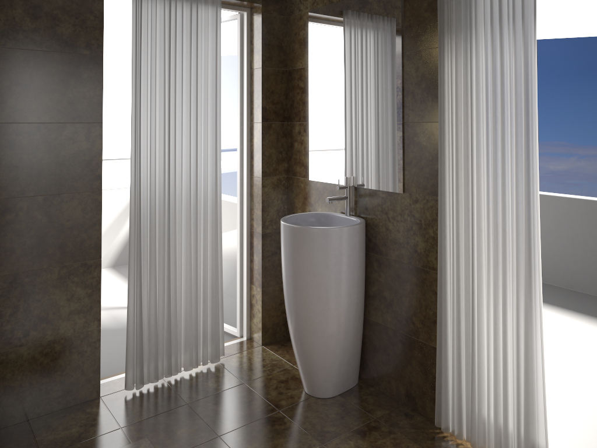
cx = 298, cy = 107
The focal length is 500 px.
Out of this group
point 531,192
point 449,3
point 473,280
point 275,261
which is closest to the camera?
point 531,192

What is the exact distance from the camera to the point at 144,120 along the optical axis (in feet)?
9.07

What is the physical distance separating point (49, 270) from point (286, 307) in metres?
1.21

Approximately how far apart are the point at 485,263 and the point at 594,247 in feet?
8.84

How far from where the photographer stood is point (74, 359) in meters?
2.55

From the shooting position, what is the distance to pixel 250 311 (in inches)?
131

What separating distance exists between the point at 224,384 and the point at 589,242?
3.27 meters

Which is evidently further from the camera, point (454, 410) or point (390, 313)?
point (390, 313)

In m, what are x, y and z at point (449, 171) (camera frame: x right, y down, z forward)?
(0.70, 0.29, 2.34)

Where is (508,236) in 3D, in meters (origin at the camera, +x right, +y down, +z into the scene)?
(0.88, 0.54, 2.10)

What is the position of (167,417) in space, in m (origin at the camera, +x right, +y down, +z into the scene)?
(-0.63, 1.50, 2.44)

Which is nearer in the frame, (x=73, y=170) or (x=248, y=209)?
(x=73, y=170)

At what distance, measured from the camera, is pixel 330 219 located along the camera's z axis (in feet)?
9.56

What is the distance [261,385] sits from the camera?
8.97ft

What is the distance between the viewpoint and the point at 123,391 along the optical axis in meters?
2.68

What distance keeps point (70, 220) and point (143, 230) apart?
1.24 ft

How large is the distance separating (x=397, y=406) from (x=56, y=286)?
1.81 meters

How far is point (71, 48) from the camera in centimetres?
258

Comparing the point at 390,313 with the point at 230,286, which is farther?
the point at 230,286

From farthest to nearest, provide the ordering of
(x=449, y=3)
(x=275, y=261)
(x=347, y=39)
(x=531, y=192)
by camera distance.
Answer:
(x=275, y=261)
(x=347, y=39)
(x=449, y=3)
(x=531, y=192)

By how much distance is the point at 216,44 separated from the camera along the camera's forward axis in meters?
3.03

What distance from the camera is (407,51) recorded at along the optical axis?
257 cm

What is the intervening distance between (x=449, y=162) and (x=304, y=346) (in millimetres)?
1198
